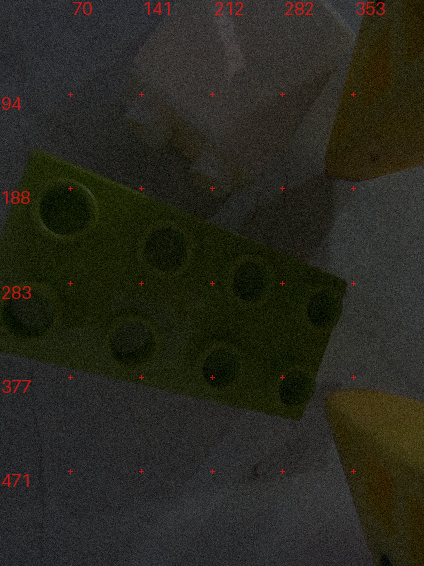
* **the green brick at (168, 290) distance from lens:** 66 mm
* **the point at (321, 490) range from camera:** 101 mm
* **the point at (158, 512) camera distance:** 85 mm
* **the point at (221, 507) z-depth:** 91 mm
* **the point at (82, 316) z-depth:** 62 mm
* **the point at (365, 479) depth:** 70 mm
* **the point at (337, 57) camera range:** 72 mm
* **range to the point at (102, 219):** 61 mm
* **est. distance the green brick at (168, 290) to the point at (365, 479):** 55 mm
